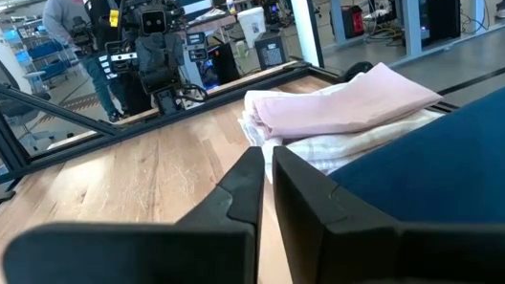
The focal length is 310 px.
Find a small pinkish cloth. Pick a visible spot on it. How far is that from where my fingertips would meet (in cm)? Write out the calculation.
Where the fingertips would meet: pixel (268, 164), depth: about 10.9 cm
Small pinkish cloth: pixel (381, 97), depth: about 46.1 cm
Ahead = object depth - fingertip depth = 46.1 - 10.9 = 35.2 cm
Right of the fingertips: about 20.4 cm
Down from the fingertips: about -4.1 cm
Total distance = sqrt(ahead^2 + right^2 + down^2) = sqrt(35.2^2 + 20.4^2 + (-4.1)^2) = 40.9 cm
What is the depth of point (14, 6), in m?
3.734
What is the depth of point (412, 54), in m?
2.710
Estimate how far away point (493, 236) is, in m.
0.034
